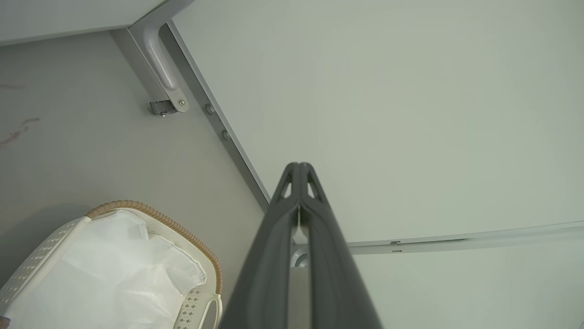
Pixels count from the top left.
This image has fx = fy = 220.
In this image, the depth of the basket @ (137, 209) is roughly 337 mm.
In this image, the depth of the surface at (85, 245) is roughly 312 mm.
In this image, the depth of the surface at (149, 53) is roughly 467 mm.
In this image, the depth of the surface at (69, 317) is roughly 284 mm.
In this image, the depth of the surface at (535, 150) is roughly 497 mm.
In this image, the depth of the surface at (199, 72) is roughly 617 mm.
